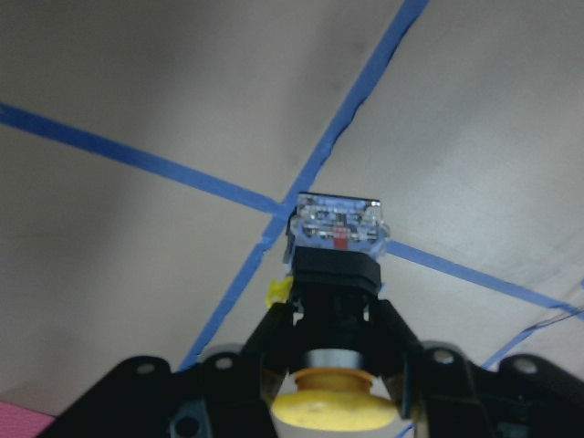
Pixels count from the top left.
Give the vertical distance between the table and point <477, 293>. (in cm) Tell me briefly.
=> It's 0.0 cm up.
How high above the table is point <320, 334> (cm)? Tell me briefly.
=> It's 10.7 cm up.
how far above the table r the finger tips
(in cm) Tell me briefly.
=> I'd estimate 8.9 cm.
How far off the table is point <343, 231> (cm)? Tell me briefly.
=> It's 7.0 cm up.
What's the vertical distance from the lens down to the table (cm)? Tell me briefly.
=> It's 18.9 cm up.
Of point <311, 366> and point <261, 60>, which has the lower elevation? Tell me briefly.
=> It's point <261, 60>.
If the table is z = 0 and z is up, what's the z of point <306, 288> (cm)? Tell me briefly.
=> It's 8.9 cm up.
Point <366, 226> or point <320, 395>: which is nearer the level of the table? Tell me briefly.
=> Point <366, 226> is lower.
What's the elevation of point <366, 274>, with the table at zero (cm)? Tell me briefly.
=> Its height is 8.8 cm.
